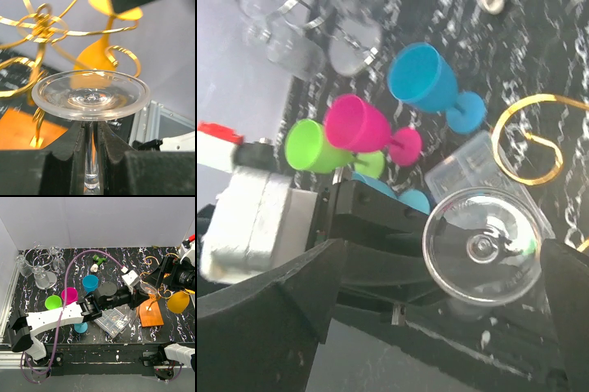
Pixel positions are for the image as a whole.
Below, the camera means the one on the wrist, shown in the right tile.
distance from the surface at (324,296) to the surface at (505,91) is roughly 54 cm
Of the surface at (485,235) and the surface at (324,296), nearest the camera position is the surface at (324,296).
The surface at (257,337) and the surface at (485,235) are 14 cm apart.
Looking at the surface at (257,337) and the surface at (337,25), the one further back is the surface at (337,25).
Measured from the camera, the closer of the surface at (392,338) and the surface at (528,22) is the surface at (528,22).
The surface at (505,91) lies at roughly 58 cm from the camera.
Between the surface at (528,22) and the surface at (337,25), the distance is 41 cm.
